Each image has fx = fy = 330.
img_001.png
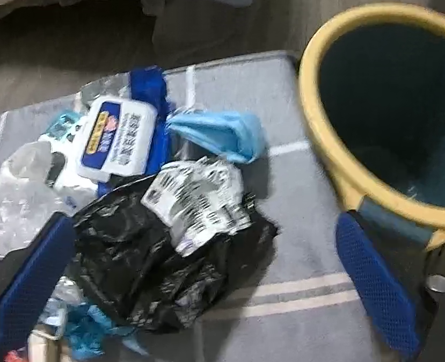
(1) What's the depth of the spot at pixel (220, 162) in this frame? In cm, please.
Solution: I'd say 24.1 cm.
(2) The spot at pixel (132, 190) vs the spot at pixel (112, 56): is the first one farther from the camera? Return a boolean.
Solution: false
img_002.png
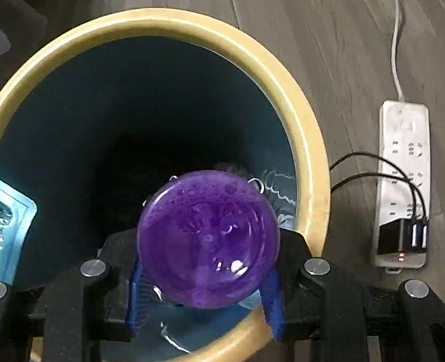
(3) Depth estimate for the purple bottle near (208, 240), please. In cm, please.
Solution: About 8.5 cm.
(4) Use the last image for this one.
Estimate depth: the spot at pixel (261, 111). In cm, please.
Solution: The camera is 22.2 cm from the spot at pixel (261, 111).
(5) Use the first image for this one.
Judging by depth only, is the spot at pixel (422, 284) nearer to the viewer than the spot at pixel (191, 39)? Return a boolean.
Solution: true
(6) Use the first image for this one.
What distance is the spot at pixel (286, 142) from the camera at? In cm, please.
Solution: 28.6 cm, roughly.
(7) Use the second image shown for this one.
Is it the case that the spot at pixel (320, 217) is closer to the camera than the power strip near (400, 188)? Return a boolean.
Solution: true
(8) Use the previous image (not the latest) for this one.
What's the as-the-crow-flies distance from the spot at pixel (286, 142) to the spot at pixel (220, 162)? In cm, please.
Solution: Around 7.5 cm.
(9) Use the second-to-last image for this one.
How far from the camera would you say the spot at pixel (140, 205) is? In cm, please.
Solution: Its depth is about 22.1 cm.
